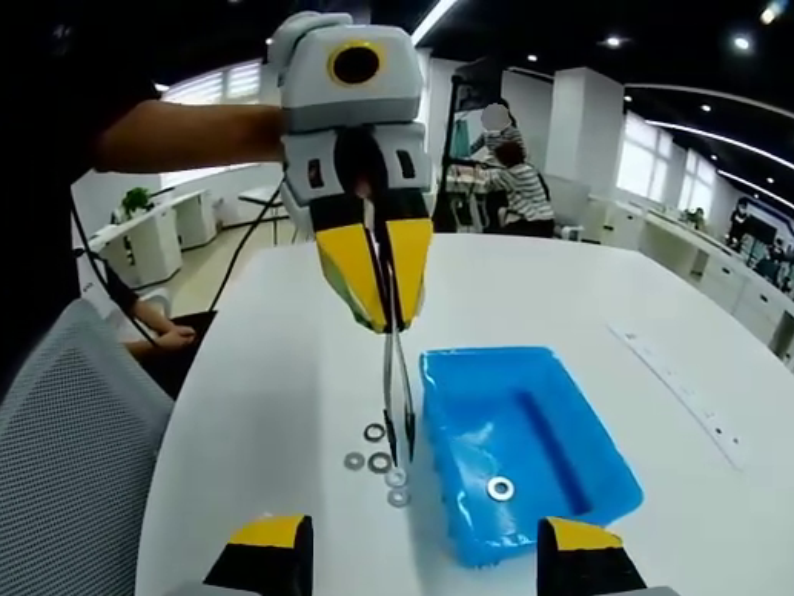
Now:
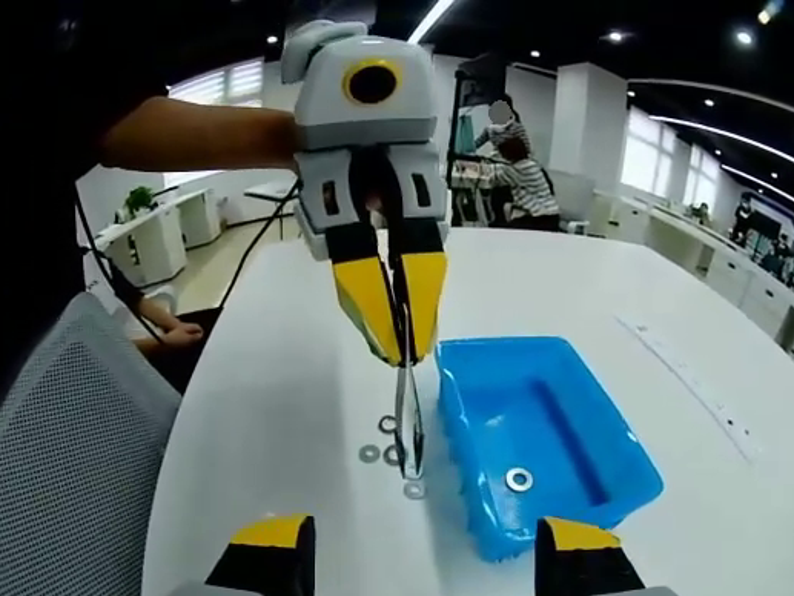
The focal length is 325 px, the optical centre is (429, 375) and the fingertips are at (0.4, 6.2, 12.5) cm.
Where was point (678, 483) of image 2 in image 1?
[663, 492]
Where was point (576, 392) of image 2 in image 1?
[560, 403]
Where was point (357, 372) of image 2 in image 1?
[341, 383]
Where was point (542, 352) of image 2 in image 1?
[528, 363]
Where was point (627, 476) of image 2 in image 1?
[609, 487]
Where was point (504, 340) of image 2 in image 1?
[491, 350]
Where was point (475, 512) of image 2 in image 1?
[455, 520]
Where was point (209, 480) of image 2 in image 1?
[200, 484]
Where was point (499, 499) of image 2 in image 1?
[480, 508]
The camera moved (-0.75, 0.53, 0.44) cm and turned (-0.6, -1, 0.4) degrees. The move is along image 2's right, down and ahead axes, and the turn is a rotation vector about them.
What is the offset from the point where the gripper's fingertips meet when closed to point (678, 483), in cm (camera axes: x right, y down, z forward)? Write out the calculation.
Same point in image 1: (663, 492)
Lens distortion: too large to triangulate
Estimated depth ≈ 21.5 cm
Right of the camera ≈ 22.1 cm
Down from the camera ≈ 9.6 cm
Offset = (right, down, depth) - fingertips = (22.1, 9.6, 21.5) - (0.4, 6.2, 12.5) = (21.7, 3.4, 9.0) cm
Between the fingers? no
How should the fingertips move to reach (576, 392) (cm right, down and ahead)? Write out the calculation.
Same point in image 1: (560, 403)
Lens distortion: small
With the camera's turn undone = (560, 403) rotated by (0.6, 1, -0.4) degrees = (567, 399)
Shift in x = 567 - 576 = -9 px, too small to triangulate
Estimated depth ≈ 25.5 cm
Right of the camera ≈ 12.4 cm
Down from the camera ≈ 1.5 cm
Offset = (right, down, depth) - fingertips = (12.4, 1.5, 25.5) - (0.4, 6.2, 12.5) = (12.0, -4.7, 13.0) cm
Between the fingers? no
